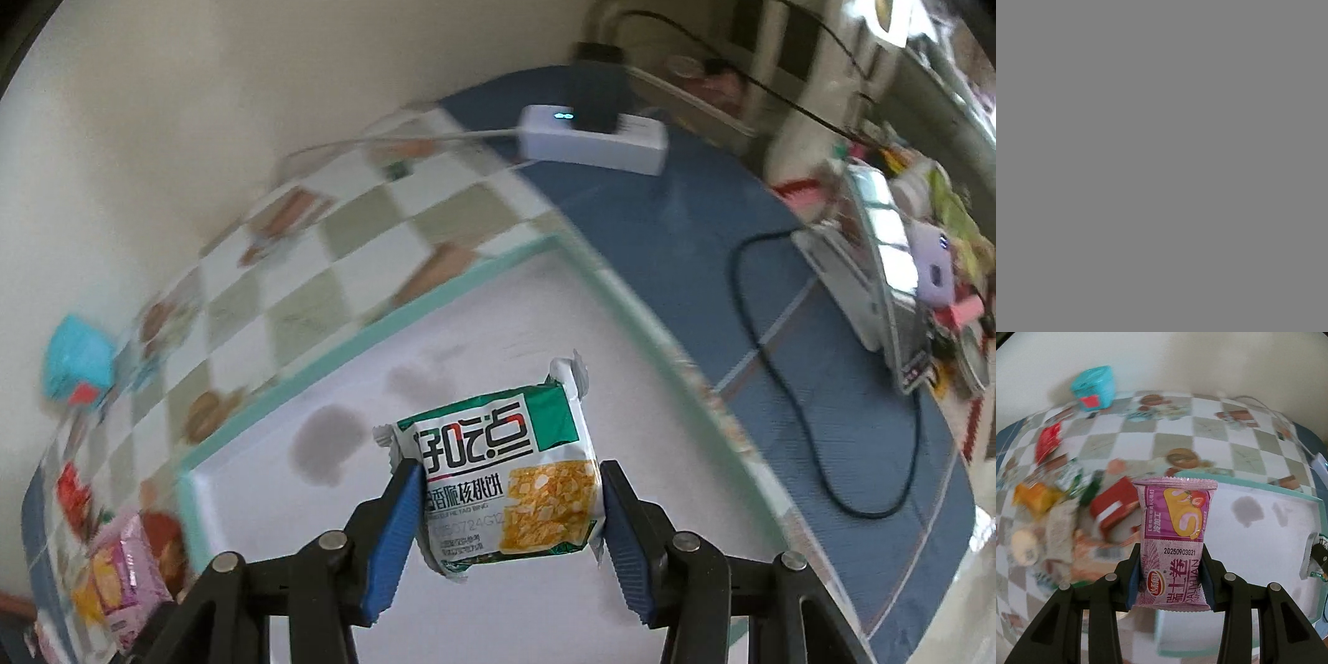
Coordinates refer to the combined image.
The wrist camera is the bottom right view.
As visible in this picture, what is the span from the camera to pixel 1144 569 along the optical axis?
89 mm

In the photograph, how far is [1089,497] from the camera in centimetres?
20.5

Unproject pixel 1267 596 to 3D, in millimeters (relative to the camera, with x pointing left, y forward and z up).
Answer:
(-54, 55, -50)

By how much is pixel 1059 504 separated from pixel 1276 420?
48.6cm

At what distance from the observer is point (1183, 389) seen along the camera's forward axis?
1.005 ft

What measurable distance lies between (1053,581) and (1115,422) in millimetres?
298

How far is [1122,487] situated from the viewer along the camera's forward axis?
0.192 meters

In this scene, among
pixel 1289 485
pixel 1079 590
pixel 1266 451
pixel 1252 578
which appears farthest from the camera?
pixel 1266 451

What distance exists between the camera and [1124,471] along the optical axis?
0.229m

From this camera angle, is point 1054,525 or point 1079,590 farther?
point 1054,525

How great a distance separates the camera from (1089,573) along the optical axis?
14.7cm

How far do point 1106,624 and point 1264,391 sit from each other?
0.469 metres

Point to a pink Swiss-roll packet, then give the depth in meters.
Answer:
(1175, 539), 0.089 meters

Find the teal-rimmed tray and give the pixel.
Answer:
[1321, 511]

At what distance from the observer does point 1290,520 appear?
0.193 meters

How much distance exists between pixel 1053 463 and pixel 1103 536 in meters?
0.183

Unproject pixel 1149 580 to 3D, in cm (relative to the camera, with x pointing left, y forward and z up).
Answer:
(0.8, 8.6, -5.0)

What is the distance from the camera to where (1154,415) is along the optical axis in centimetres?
27.8

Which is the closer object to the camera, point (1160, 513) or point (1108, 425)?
point (1160, 513)
